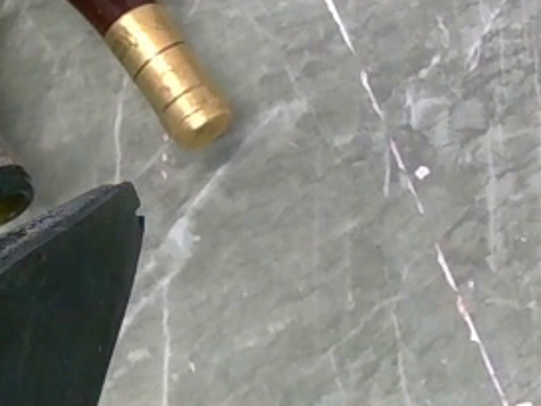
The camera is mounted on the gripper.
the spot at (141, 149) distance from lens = 427 mm
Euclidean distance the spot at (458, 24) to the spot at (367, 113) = 77 mm
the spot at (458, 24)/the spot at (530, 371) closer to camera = the spot at (530, 371)
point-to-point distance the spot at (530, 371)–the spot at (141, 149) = 212 mm
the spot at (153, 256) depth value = 409 mm
